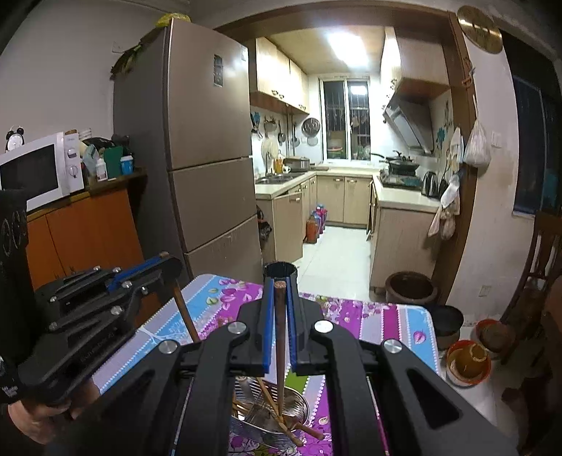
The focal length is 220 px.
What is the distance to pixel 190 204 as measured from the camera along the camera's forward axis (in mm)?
859

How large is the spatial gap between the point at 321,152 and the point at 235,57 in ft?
8.220

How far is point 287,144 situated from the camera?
126.70 inches

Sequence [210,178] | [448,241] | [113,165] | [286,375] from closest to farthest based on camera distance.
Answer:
[286,375], [113,165], [210,178], [448,241]

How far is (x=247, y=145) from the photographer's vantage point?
3.809 feet

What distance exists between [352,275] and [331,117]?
245.0 centimetres

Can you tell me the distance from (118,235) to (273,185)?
1481 millimetres

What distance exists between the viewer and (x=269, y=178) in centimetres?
246.0

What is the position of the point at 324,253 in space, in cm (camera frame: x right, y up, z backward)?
(47.7, -28.3, -241.2)

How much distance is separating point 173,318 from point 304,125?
3.257m

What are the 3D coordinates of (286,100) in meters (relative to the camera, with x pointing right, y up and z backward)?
(0.059, 1.408, -2.161)

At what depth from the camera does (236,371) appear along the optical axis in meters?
0.062

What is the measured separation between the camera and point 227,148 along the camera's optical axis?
100.8 cm

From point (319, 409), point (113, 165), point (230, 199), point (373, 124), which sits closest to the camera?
point (319, 409)

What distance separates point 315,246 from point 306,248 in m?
0.127

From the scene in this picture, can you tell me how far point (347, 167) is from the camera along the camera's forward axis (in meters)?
3.046

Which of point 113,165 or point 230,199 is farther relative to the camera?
point 230,199

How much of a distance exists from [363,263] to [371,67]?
2.610 m

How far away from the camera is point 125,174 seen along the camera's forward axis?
2.455 ft

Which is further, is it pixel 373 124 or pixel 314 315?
pixel 373 124

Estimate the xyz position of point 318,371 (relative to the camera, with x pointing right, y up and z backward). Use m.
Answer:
(0.013, -0.049, -0.064)

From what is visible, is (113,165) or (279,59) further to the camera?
(279,59)

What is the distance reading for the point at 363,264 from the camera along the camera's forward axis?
85.00 inches
